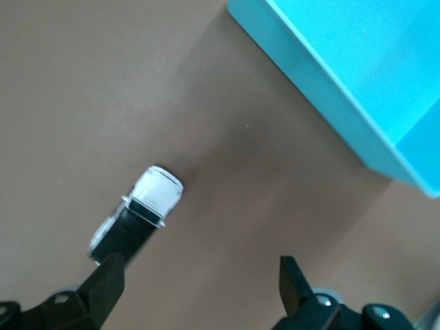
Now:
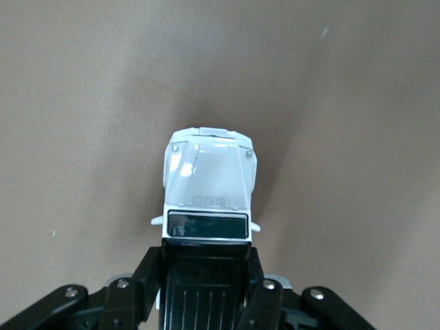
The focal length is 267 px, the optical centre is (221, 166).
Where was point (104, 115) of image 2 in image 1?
[116, 127]
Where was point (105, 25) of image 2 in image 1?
[134, 83]
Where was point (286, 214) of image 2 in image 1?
[198, 216]
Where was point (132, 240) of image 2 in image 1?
[103, 202]
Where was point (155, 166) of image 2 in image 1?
[133, 164]
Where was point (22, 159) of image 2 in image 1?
[60, 135]
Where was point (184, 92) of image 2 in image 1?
[163, 130]
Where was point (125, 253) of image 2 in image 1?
[96, 208]
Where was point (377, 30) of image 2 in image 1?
[275, 133]
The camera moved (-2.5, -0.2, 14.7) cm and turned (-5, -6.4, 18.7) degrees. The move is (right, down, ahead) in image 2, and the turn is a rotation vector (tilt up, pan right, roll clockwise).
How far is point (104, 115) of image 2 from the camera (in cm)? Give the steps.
Match in image 1: (116, 127)
Lens distortion: small
With the camera's turn undone = (116, 127) rotated by (5, 6.4, -18.7) degrees = (137, 135)
Parallax in x = 137 − 104 = 33 px
Pixels from centre = 137 − 221 = -84 px
Depth = (focal length × move right − pixels from centre × move ahead) ÷ parallax = (267 × (-2.5) − (-84) × 14.7) ÷ 33 = (-667.5 − (-1234.8)) ÷ 33 = 567.3 ÷ 33 = 17.2 cm
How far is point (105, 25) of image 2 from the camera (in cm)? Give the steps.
Match in image 1: (134, 83)
Lens distortion: small
With the camera's turn undone = (134, 83) rotated by (5, 6.4, -18.7) degrees = (138, 88)
Parallax in y = 88 − 25 = 63 px
Pixels from centre = 88 − 166 = -78 px
Depth = (focal length × move down − pixels from centre × move ahead) ÷ parallax = (267 × (-0.2) − (-78) × 14.7) ÷ 63 = (-53.4 − (-1146.6)) ÷ 63 = 1093.2 ÷ 63 = 17.4 cm
